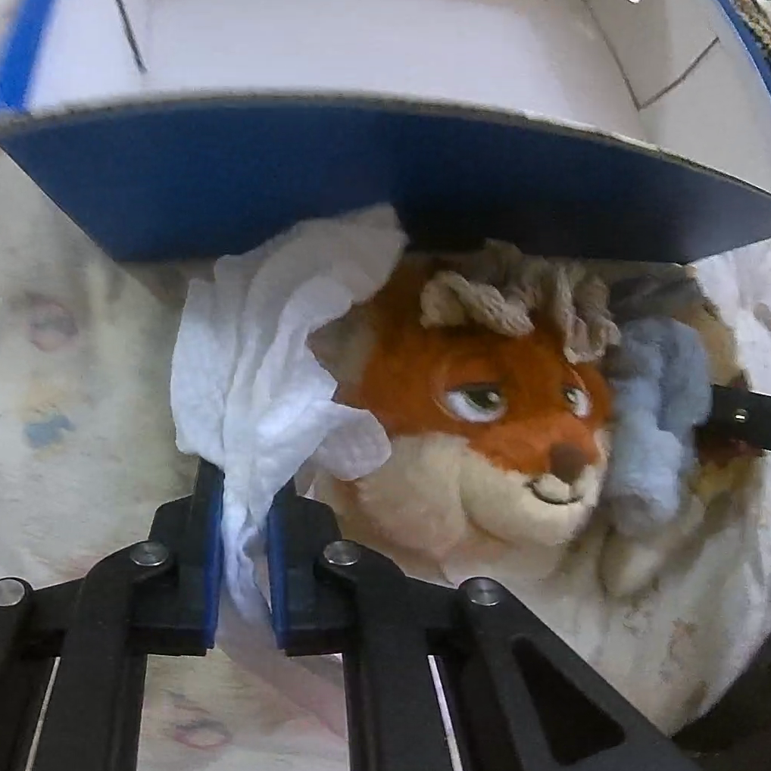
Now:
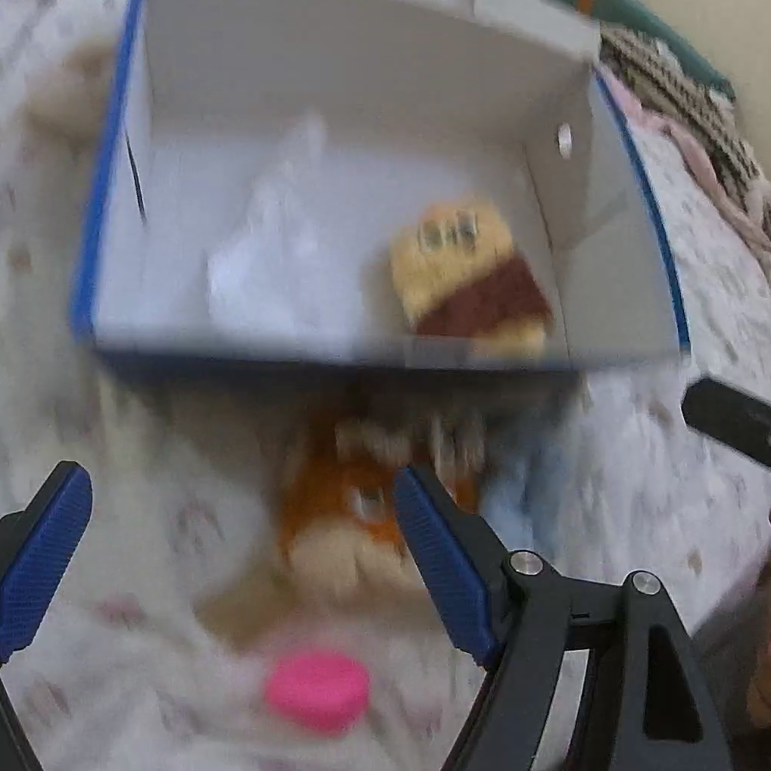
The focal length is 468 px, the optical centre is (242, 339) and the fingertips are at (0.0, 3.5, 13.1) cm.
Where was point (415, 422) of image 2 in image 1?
[530, 282]
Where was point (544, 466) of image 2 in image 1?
[682, 356]
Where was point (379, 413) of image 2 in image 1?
[478, 274]
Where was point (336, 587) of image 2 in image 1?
[432, 541]
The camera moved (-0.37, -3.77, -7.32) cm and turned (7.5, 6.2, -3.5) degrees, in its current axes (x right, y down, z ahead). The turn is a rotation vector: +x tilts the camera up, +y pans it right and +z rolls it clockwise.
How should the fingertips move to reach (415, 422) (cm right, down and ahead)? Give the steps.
Match in image 1: (530, 282)
Lens distortion: too large to triangulate
Depth by eye ≈ 21.7 cm
Right of the camera ≈ 8.5 cm
Down from the camera ≈ 4.1 cm
Offset = (right, down, depth) − fingertips = (8.5, 4.1, 21.7) − (0.0, 3.5, 13.1) = (8.5, 0.6, 8.6) cm
Between the fingers? no
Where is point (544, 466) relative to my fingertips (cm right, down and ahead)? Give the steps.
Match in image 1: (682, 356)
Lens distortion: too large to triangulate
Depth by eye ≈ 20.6 cm
Right of the camera ≈ 16.2 cm
Down from the camera ≈ 6.8 cm
Offset = (right, down, depth) − fingertips = (16.2, 6.8, 20.6) − (0.0, 3.5, 13.1) = (16.2, 3.3, 7.5) cm
Between the fingers? no
